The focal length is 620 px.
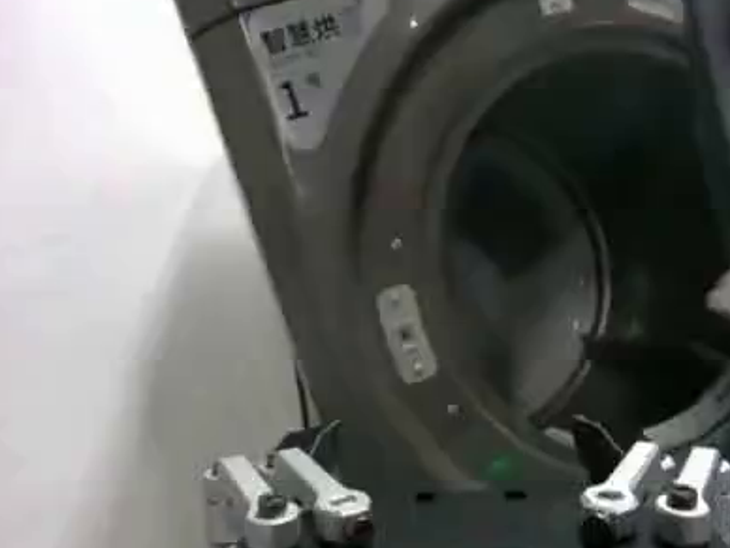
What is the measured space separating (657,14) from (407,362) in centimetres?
39.1

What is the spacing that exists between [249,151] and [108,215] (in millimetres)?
815

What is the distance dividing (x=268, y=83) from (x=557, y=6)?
26.7cm

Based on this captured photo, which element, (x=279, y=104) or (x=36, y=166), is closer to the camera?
(x=279, y=104)

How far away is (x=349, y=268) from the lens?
52.1cm

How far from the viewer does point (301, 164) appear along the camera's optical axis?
0.51 metres

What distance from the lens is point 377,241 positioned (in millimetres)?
529

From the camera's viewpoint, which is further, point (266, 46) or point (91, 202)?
point (91, 202)

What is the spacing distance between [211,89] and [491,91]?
24.1 centimetres

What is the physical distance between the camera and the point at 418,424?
0.53 metres

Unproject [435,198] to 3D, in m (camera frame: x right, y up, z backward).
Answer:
(0.063, 0.066, -0.544)

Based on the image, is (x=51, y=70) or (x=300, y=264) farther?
(x=51, y=70)

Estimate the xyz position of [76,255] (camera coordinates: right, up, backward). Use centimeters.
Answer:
(-53.7, 3.5, -122.4)

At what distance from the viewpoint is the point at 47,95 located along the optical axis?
123.4 cm

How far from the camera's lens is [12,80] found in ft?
4.02

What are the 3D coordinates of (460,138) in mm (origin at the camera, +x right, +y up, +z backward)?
(85, 120, -545)

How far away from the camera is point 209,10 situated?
522mm

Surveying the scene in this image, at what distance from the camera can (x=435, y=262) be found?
0.54m

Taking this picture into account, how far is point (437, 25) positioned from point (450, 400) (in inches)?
12.64

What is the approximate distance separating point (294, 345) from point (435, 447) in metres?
0.15

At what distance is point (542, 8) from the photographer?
0.54 metres
